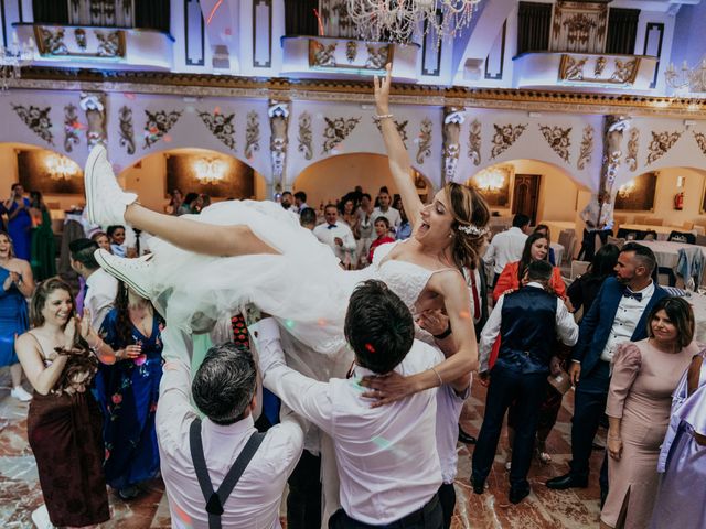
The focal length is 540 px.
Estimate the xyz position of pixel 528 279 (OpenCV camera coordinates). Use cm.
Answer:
(112, 9, 346)

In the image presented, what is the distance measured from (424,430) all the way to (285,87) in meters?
9.24

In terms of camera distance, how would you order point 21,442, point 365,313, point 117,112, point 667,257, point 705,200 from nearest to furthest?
point 365,313, point 21,442, point 667,257, point 117,112, point 705,200

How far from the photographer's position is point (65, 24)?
9.20m

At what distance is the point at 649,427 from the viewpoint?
274 cm

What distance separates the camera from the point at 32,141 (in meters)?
9.91

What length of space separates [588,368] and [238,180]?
12.8m

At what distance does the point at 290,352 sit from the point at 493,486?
8.09 ft

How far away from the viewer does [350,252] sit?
669 cm

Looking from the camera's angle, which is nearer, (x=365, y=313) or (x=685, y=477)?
(x=365, y=313)

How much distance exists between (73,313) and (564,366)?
301cm

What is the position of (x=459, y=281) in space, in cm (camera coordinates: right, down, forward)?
(38, 6, 192)

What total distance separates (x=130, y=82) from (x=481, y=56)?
641 centimetres

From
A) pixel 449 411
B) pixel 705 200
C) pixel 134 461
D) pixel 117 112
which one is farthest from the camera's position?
pixel 705 200

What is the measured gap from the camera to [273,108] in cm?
991

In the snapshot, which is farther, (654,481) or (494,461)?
(494,461)

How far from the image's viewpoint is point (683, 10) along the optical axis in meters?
10.6

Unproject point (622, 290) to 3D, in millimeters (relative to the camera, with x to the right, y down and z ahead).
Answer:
(1655, 159, 3334)

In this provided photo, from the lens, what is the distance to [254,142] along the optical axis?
33.7 feet

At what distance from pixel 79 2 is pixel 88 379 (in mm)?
9567

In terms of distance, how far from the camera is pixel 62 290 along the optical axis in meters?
2.82

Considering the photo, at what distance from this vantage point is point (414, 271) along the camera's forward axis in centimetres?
193
